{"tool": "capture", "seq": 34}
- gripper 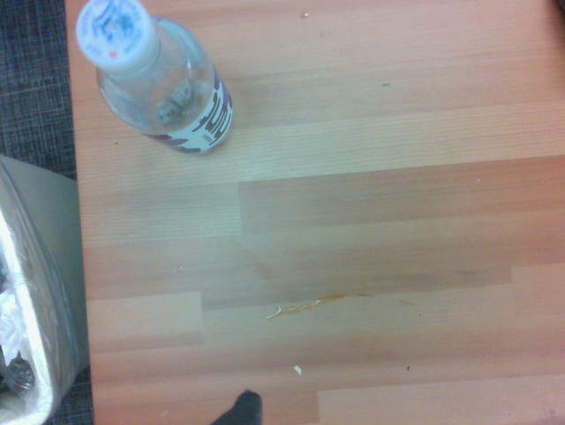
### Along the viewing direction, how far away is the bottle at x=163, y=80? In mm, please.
286 mm

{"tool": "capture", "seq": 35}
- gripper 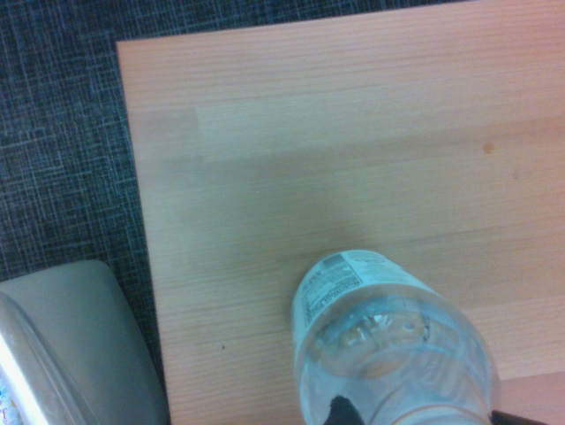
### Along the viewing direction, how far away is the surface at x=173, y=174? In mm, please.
299 mm

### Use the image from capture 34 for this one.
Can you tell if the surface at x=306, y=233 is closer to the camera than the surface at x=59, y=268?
yes

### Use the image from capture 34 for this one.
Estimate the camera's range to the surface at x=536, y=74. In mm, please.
442 mm

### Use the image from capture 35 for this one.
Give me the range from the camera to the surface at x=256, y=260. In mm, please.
304 mm

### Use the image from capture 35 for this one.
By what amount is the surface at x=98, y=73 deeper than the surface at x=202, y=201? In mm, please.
469 mm

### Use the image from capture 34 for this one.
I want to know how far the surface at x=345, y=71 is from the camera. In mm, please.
445 mm

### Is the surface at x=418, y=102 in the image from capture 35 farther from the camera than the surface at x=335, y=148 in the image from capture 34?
no

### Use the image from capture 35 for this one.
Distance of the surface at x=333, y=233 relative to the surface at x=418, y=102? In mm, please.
88 mm

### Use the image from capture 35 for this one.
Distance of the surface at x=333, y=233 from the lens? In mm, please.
305 mm

